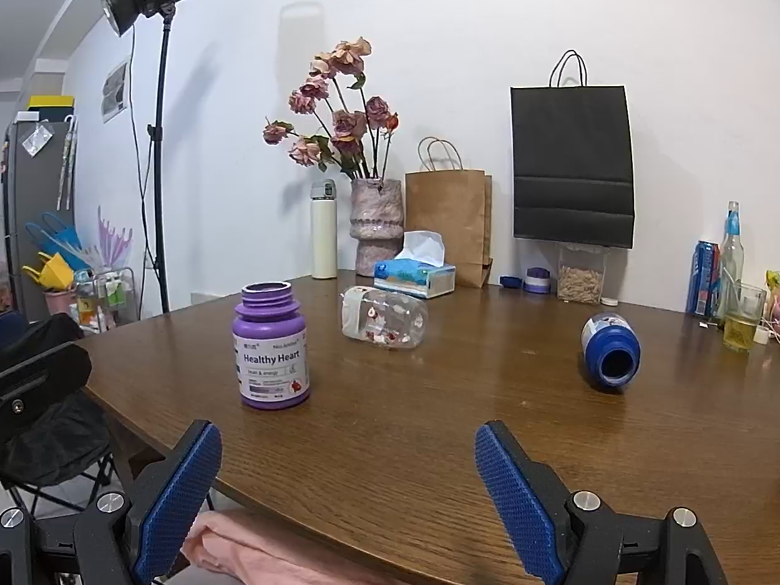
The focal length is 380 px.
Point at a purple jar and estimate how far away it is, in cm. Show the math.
Location: (269, 326)
Opposite edges: (234, 348), (305, 343)
Apparent size = sqrt((305 - 234)^2 + (348 - 343)^2) = 71 px
Actual size: about 5.8 cm
Distance from the camera = focal length * actual size / apparent size = 380 * 5.8 / 71 = 31.0 cm
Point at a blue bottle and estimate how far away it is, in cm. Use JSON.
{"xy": [612, 352], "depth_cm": 30.0}
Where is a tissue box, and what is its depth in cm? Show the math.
Location: (418, 279)
Opposite edges: (374, 273), (454, 284)
Apparent size = sqrt((454 - 374)^2 + (284 - 273)^2) = 81 px
Actual size: about 16.1 cm
Distance from the camera = focal length * actual size / apparent size = 380 * 16.1 / 81 = 75.5 cm
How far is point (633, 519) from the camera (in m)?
0.063
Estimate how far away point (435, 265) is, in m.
0.725
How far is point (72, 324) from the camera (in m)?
0.985
